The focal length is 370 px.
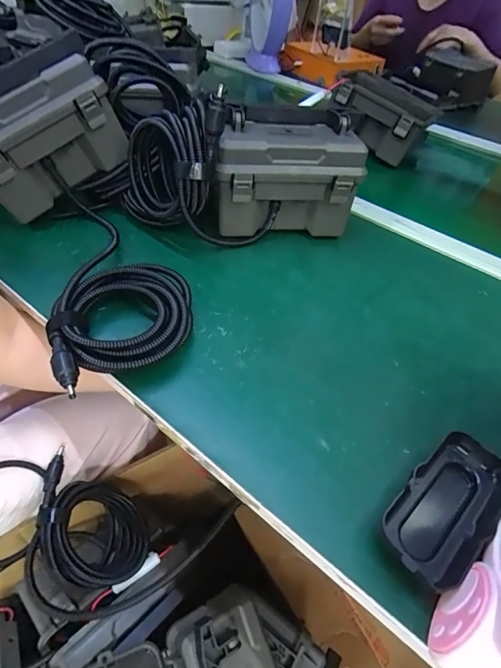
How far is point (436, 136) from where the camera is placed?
803 mm

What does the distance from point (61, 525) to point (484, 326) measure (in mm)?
501

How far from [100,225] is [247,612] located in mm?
474

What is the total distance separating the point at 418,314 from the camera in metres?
0.399

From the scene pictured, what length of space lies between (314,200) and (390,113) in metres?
0.315

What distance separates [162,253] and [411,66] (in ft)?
3.496

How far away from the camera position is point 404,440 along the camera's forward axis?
30.1 cm

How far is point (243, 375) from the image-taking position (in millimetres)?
332

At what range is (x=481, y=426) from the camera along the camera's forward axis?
0.313 m

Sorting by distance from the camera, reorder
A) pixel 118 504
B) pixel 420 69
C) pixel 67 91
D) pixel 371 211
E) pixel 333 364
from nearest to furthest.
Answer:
pixel 333 364, pixel 67 91, pixel 118 504, pixel 371 211, pixel 420 69

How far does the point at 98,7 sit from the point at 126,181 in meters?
0.328

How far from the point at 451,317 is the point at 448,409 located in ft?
0.395

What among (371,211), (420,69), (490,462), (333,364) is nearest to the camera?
(490,462)

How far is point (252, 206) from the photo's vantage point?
43.2 cm

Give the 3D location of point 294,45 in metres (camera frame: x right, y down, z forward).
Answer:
(0.122, -0.794, 1.022)

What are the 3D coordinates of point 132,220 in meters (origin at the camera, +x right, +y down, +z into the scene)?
(-0.151, -0.146, 0.476)

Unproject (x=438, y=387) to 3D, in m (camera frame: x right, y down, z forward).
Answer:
(0.171, 0.049, 0.338)

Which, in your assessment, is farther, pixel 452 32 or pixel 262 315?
pixel 452 32

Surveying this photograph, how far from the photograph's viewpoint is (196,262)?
0.430 metres

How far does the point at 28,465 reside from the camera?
420 millimetres

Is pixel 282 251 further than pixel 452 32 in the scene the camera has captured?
No

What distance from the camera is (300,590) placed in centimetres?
55.2
